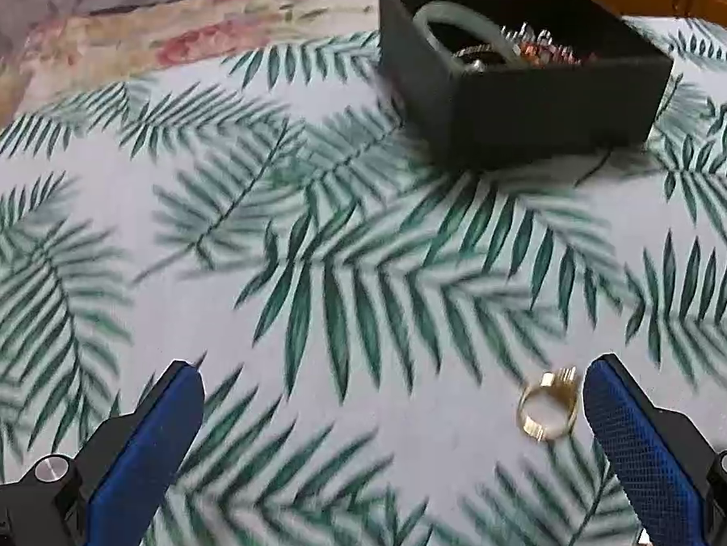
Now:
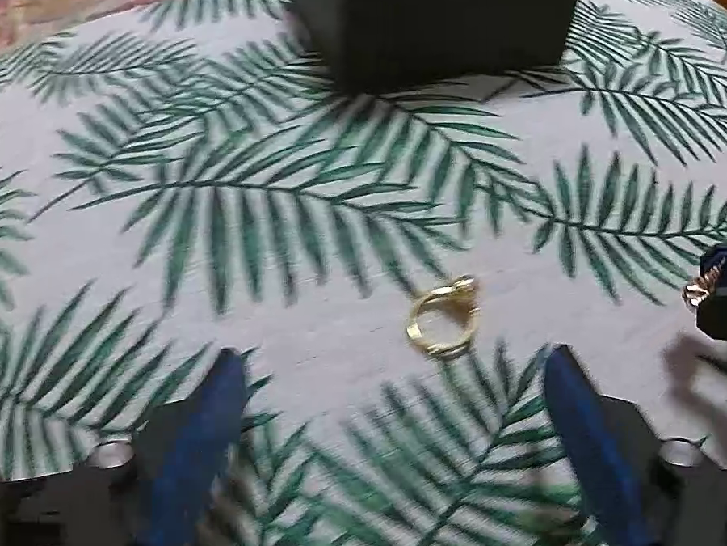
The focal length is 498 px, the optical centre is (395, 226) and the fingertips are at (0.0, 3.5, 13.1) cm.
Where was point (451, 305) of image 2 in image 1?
[555, 393]
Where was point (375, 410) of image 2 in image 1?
[488, 489]
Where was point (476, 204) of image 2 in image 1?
[575, 292]
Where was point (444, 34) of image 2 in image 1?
[544, 119]
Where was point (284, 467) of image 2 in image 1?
[407, 540]
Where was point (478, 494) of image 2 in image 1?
out of view
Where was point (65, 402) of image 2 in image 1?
[186, 475]
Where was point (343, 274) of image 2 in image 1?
[458, 362]
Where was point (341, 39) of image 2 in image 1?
[448, 124]
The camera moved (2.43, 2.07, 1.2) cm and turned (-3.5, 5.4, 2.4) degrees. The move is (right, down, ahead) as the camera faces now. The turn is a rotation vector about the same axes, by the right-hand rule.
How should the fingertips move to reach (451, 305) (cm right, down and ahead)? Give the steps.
Match in image 1: (555, 393)
Lens distortion: too large to triangulate
Depth ≈ 15.5 cm
Right of the camera = (x - centre x) * depth / focal length = (451 - 395) * 15.5 / 498 = 1.7 cm
Down from the camera = (y - centre y) * depth / focal length = (305 - 226) * 15.5 / 498 = 2.5 cm
From the fingertips = (right, down, depth) - fingertips = (1.7, 2.5, 15.5) - (0.0, 3.5, 13.1) = (1.7, -1.0, 2.4) cm
Would the fingertips close on that exact spot? no
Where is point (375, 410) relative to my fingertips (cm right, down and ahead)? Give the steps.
Match in image 1: (488, 489)
Lens distortion: too large to triangulate
Depth ≈ 13.2 cm
Right of the camera ≈ -0.6 cm
Down from the camera ≈ 5.1 cm
From the fingertips = (right, down, depth) - fingertips = (-0.6, 5.1, 13.2) - (0.0, 3.5, 13.1) = (-0.6, 1.6, 0.1) cm
Would the fingertips close on that exact spot? maybe
